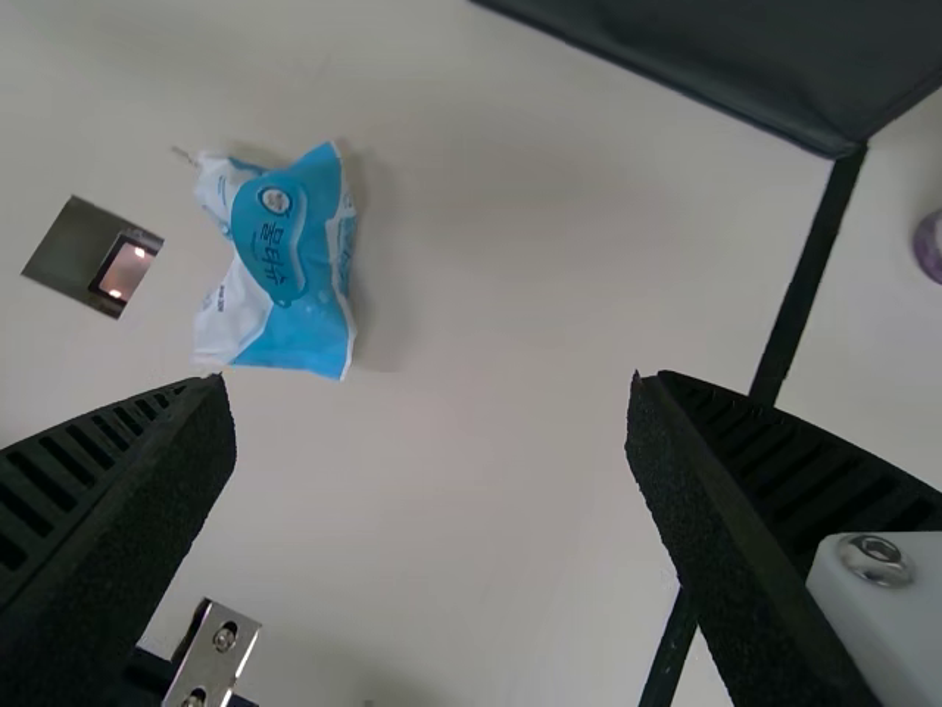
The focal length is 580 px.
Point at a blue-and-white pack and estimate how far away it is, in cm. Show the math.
Position in the image: (275, 312)
Edges: (275, 170), (275, 366)
Apparent size = 366 - 170 = 196 px
Real size: about 10.8 cm
Distance from the camera = focal length * real size / apparent size = 580 * 10.8 / 196 = 32.0 cm
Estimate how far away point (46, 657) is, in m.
0.06
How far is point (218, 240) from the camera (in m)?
0.37
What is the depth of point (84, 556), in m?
0.07
